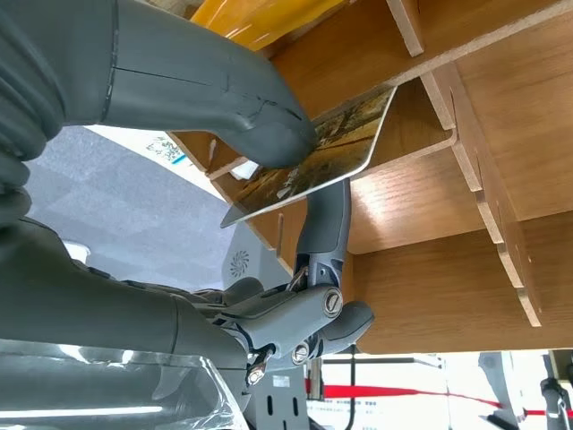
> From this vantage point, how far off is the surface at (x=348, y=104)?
Its depth is about 12.9 centimetres.
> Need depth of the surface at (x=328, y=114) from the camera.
13.4 centimetres, roughly.
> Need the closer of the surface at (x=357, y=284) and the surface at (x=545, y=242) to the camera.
It's the surface at (x=545, y=242).
